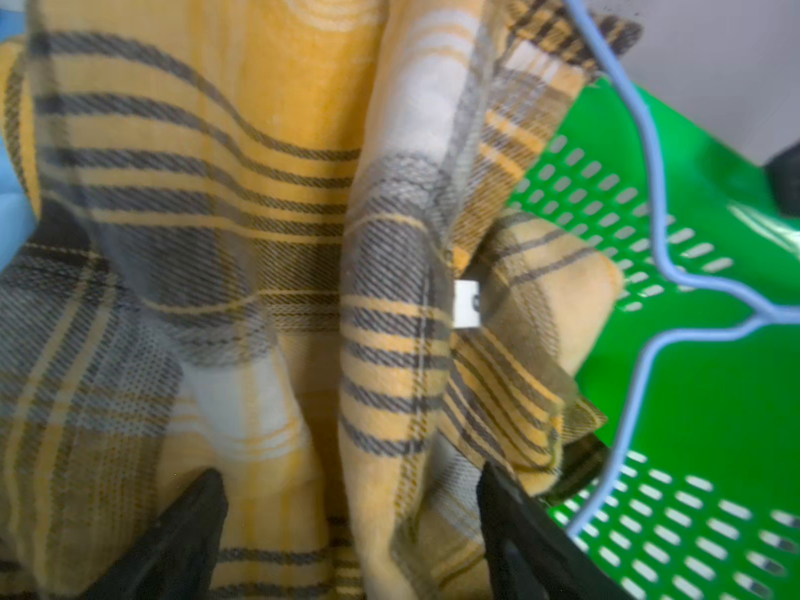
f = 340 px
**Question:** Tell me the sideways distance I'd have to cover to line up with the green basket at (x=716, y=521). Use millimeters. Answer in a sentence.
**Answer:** The off-center distance of the green basket at (x=716, y=521) from the gripper centerline is 120 mm right.

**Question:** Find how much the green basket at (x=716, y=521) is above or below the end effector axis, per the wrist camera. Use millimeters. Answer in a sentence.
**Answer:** The gripper's vertical error to the green basket at (x=716, y=521), expressed in its own frame, is 24 mm down.

